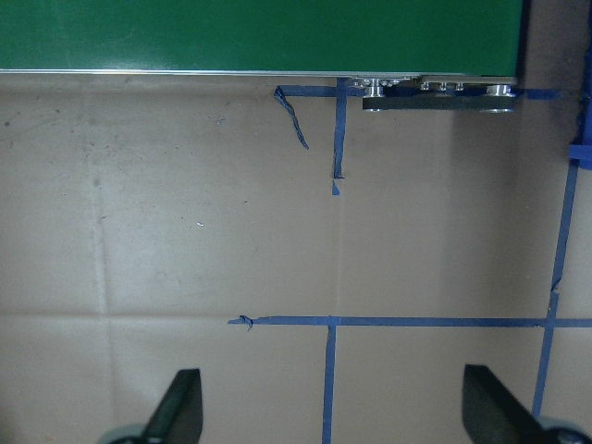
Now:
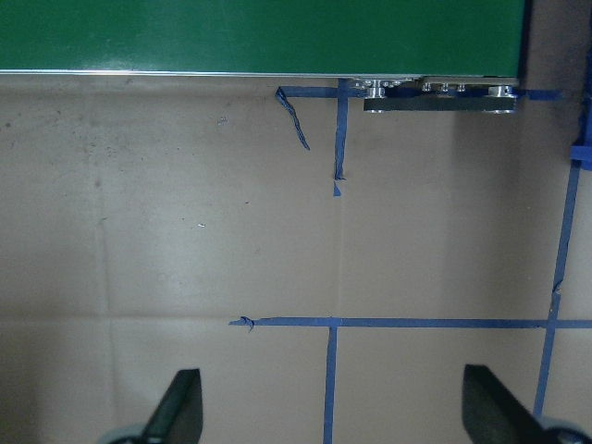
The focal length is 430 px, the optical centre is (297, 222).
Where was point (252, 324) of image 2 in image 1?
[250, 323]
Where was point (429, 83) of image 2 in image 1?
[428, 82]
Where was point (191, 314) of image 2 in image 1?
[190, 312]
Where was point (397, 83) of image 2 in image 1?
[395, 82]
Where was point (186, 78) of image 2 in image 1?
[185, 77]
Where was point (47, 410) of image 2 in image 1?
[46, 409]
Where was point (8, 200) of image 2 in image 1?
[7, 199]
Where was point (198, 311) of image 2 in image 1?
[197, 310]
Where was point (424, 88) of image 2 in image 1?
[422, 87]
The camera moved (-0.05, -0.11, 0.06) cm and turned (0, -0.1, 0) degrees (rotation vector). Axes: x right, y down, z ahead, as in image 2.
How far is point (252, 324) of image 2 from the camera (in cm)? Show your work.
Same point in image 1: (250, 323)
Lens distortion: small
With the camera's turn undone = (250, 323) rotated by (0, 0.1, 0) degrees = (251, 323)
Shift in x = 251 − 252 = -1 px, too small to triangulate
Depth by eye ≈ 47.1 cm
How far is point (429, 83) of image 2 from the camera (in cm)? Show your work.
Same point in image 1: (428, 82)
Lens distortion: small
With the camera's turn undone = (428, 82) rotated by (0, 0.1, 0) degrees = (429, 82)
Shift in y = 82 − 83 = -1 px, too small to triangulate
Depth by eye ≈ 34.7 cm
